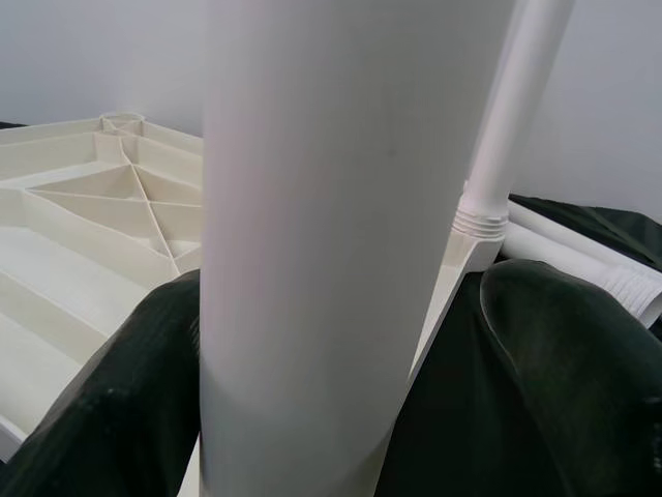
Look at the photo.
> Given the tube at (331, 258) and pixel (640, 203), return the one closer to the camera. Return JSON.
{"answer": "tube at (331, 258)"}
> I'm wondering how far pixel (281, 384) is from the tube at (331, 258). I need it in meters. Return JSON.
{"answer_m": 0.020}
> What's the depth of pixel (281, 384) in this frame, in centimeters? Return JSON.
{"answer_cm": 5.9}
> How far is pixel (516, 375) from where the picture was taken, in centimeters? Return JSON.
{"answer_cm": 8.4}
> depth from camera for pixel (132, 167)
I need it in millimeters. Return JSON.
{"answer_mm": 435}
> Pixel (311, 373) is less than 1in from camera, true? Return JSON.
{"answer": false}
